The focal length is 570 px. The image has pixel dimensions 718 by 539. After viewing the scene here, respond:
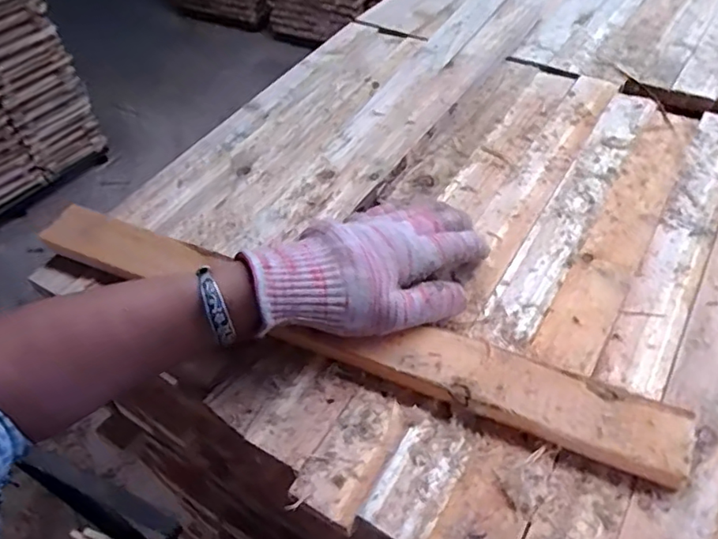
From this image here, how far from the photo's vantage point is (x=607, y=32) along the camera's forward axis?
657 millimetres

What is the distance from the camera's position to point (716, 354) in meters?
0.37

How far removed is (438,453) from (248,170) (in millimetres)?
316

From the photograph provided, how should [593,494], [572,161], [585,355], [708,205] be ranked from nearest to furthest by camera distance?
[593,494], [585,355], [708,205], [572,161]

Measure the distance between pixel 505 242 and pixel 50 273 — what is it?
36.6 cm

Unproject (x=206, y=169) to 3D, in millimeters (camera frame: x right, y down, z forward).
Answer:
(-144, -94, 538)

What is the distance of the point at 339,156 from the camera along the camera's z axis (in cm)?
53.2

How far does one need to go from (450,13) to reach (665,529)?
58.9 centimetres

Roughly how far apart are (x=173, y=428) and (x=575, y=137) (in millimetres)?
432

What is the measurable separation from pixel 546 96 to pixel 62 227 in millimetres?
466

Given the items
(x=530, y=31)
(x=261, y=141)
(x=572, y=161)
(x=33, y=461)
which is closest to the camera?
(x=572, y=161)

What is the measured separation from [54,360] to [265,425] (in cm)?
13.0

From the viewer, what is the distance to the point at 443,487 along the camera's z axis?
32.6 centimetres

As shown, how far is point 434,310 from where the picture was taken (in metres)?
0.37

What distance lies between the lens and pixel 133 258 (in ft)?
1.48

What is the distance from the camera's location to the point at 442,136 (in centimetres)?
54.1

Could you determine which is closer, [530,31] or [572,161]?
[572,161]

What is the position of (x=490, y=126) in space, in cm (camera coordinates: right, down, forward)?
(12.7, -13.8, 55.2)

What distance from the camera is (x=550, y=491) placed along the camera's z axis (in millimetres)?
317

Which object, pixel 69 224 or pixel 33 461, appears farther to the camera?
pixel 33 461

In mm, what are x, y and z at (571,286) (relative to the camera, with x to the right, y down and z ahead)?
(154, 12, 414)

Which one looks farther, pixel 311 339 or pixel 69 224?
pixel 69 224

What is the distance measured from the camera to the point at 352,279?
1.151ft
